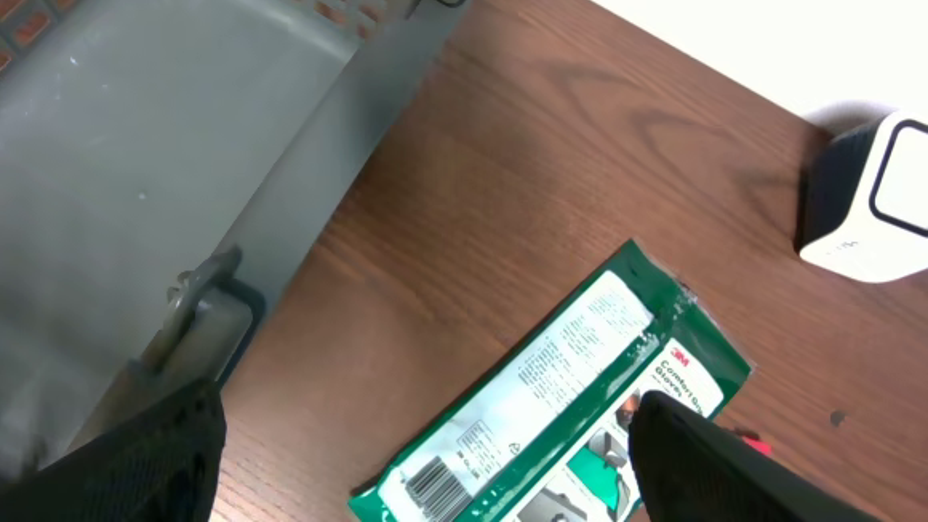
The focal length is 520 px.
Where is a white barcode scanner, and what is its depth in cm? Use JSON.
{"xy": [866, 212], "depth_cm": 40.9}
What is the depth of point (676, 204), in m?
0.46
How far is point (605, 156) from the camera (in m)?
0.46
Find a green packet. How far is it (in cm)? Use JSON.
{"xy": [520, 455], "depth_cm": 35.7}
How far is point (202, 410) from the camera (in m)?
0.10
